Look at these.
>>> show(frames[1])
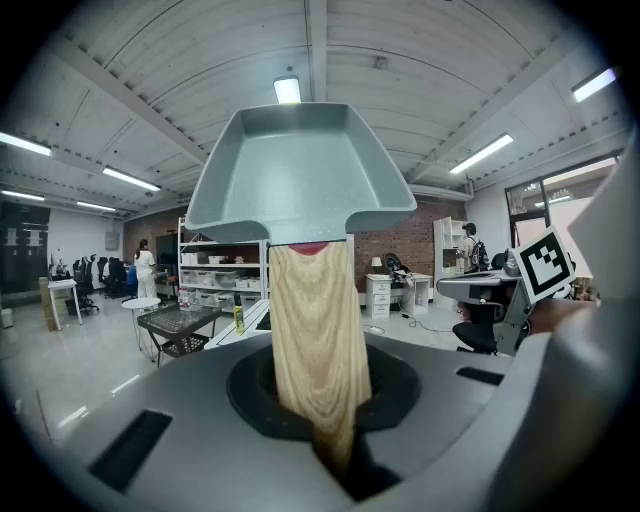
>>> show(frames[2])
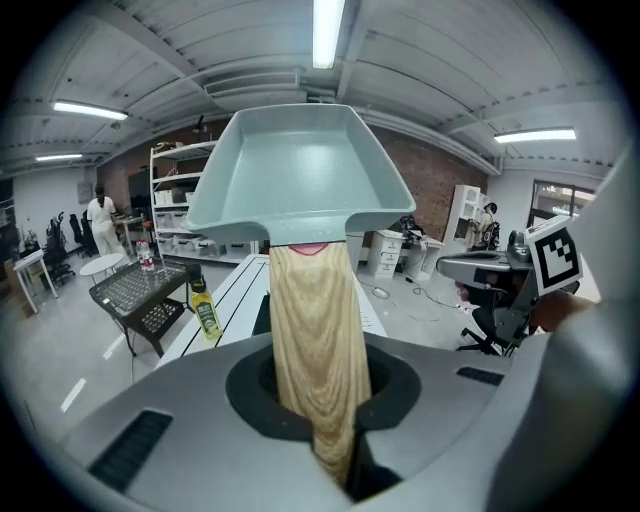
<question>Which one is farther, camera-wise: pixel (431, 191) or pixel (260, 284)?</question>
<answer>pixel (431, 191)</answer>
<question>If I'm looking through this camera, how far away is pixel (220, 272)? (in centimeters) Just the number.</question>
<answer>204</answer>
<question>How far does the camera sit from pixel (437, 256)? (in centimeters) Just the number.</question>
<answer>232</answer>
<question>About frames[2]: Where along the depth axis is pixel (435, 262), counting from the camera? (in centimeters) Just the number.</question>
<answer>236</answer>
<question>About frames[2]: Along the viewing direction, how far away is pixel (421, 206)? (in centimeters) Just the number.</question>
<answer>253</answer>
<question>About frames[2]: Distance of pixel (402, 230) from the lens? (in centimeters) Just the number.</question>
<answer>236</answer>
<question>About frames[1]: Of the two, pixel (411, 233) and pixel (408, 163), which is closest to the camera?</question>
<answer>pixel (408, 163)</answer>
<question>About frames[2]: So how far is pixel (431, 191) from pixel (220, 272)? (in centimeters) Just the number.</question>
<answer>400</answer>
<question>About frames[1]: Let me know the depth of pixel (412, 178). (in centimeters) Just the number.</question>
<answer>272</answer>
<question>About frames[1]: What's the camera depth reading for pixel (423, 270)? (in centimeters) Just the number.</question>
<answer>307</answer>
